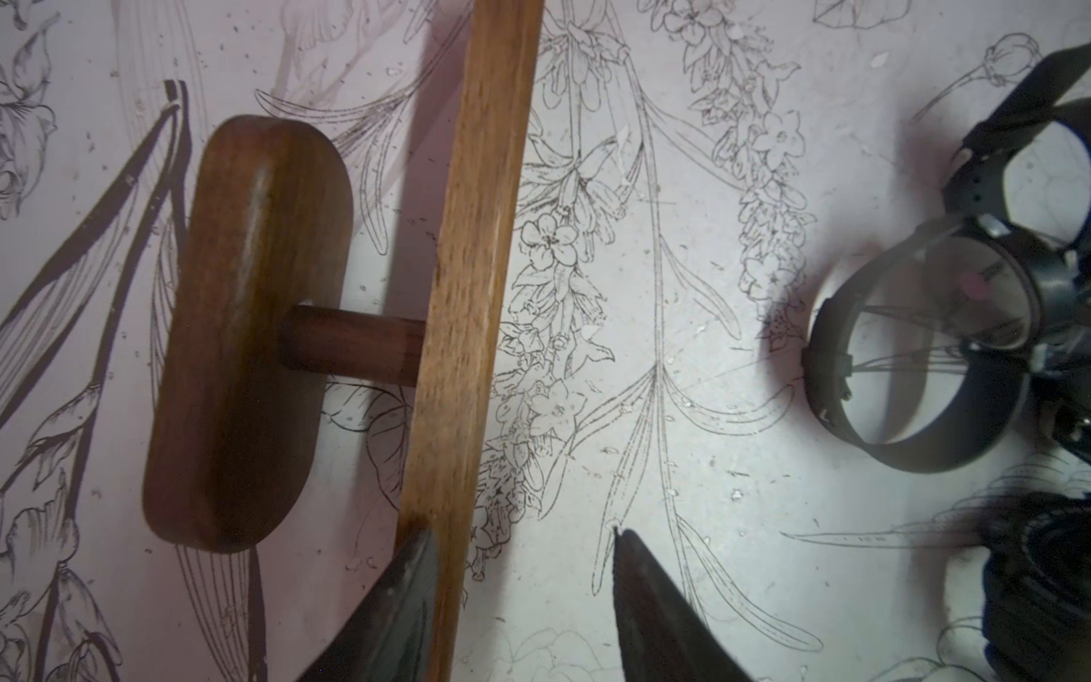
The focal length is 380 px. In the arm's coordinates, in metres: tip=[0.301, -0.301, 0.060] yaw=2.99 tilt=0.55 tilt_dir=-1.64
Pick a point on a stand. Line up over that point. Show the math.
Stand: pixel (248, 330)
Where the gripper would land: (535, 486)
Offset right in the picture: about -0.077 m
Offset up in the picture: about 0.052 m
Picture right, in the arm's axes = (cos(yaw), sin(yaw)) = (cos(2.99), sin(2.99)) = (-0.989, 0.151)
Picture up, in the arm's axes = (-sin(yaw), cos(yaw)) = (-0.151, -0.989)
Move = offset right * picture right + offset up * picture up = -0.077 * (-0.989, 0.151) + 0.052 * (-0.151, -0.989) = (0.068, -0.063) m
New position = tip + move = (0.301, -0.301) + (0.068, -0.063) = (0.369, -0.364) m
Length of the move = sqrt(0.068^2 + (-0.063)^2) = 0.093 m
Lined up already (within 0.02 m)? 0.093 >= 0.02, so no
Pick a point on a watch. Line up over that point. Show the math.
Watch: pixel (957, 289)
Where the gripper would land: (535, 486)
Offset right in the picture: about 0.146 m
Offset up in the picture: about 0.067 m
Picture right, in the arm's axes = (cos(yaw), sin(yaw)) = (cos(2.99), sin(2.99)) = (-0.989, 0.151)
Picture up, in the arm's axes = (-sin(yaw), cos(yaw)) = (-0.151, -0.989)
Move = offset right * picture right + offset up * picture up = 0.146 * (-0.989, 0.151) + 0.067 * (-0.151, -0.989) = (-0.155, -0.044) m
New position = tip + move = (0.301, -0.301) + (-0.155, -0.044) = (0.146, -0.345) m
Length of the move = sqrt((-0.155)^2 + (-0.044)^2) = 0.161 m
Lined up already (within 0.02 m)? 0.161 >= 0.02, so no
